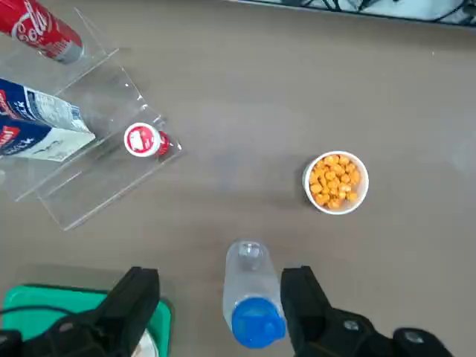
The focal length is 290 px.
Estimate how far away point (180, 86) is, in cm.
56.9
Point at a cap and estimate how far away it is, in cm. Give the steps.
Position in the image: (258, 325)
Edges: (234, 334), (277, 311)
Size in pixels = √((277 − 234)² + (334 − 311)²) = 49 px
Real size ≈ 6.2 cm
Distance from the camera = focal length × real size ÷ size in pixels = 290 × 6.2 ÷ 49 = 36.7 cm
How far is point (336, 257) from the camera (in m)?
0.61
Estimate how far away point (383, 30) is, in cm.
56.7
